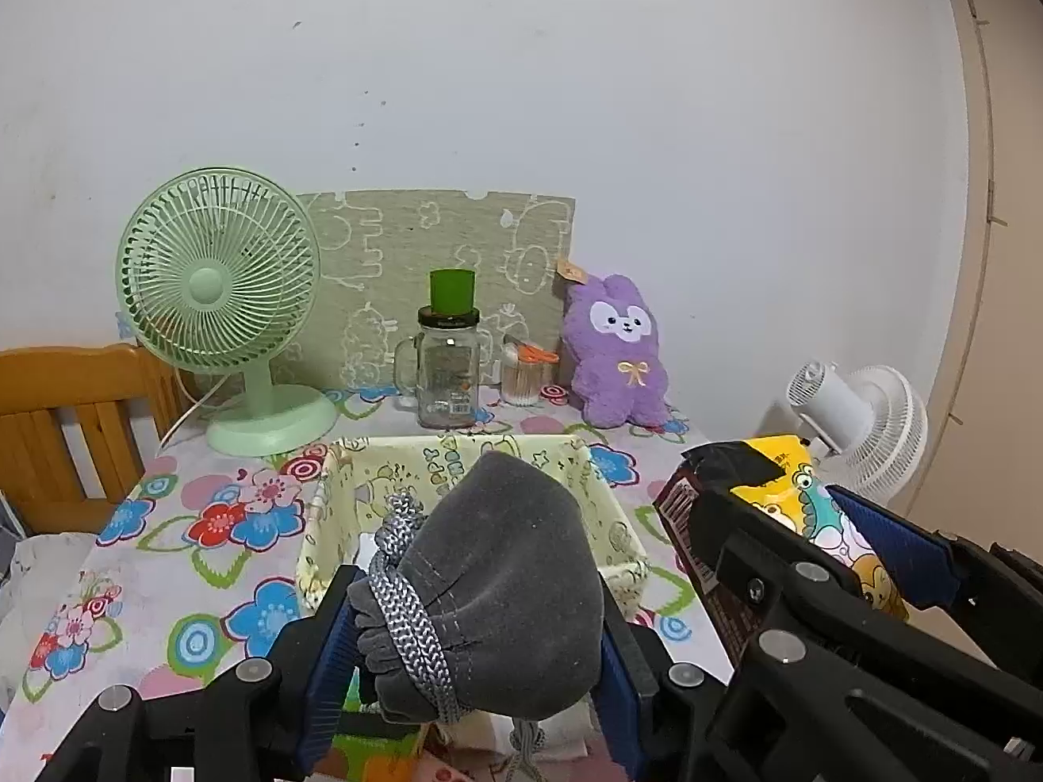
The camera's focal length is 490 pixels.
If I tell someone standing where the camera is to look left of the grey pouch to find the green fan, is that correct advice? yes
If depth is the z coordinate along the optical axis, pointing away from the lens, is the depth of the green fan lower than that of the grey pouch? no
If you traced a finger across the picture starting from its left side, would it hit the green fan after the grey pouch? no
Does reaching the grey pouch with the camera take a longer move than reaching the green fan? no
If you crop this photo from the bottom edge upward, is the green fan the last of the two to be cut away, compared with the grey pouch? yes
